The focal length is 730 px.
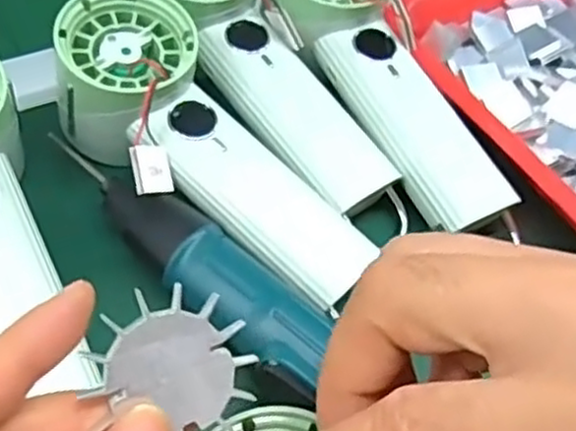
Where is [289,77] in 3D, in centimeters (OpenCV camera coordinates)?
(0.1, -6.6, 34.9)

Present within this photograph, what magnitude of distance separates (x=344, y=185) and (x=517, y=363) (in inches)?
6.56

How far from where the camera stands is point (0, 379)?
161mm

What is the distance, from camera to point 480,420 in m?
0.159

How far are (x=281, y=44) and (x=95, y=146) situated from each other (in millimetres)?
103

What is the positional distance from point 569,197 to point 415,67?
9.4cm

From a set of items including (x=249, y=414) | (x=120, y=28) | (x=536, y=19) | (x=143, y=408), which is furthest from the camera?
(x=536, y=19)

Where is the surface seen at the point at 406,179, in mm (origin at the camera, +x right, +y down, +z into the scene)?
(54, -17, 341)

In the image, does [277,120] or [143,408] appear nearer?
[143,408]

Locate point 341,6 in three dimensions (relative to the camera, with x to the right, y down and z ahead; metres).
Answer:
(0.025, -0.101, 0.353)

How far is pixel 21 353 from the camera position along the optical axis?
16.5 centimetres

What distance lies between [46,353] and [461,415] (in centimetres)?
9.6

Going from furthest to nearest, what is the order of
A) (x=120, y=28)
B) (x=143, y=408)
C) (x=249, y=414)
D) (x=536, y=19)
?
(x=536, y=19) > (x=120, y=28) > (x=249, y=414) > (x=143, y=408)

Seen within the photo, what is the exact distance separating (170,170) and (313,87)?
8.5cm

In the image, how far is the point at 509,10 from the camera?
1.394ft

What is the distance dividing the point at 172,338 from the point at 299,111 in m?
0.185

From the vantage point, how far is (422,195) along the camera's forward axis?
1.104ft

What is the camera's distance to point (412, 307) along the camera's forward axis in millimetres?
180

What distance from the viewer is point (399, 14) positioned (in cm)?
36.1

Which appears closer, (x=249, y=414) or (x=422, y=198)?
(x=249, y=414)

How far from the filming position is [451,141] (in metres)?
0.346

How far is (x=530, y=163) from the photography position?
0.345 meters
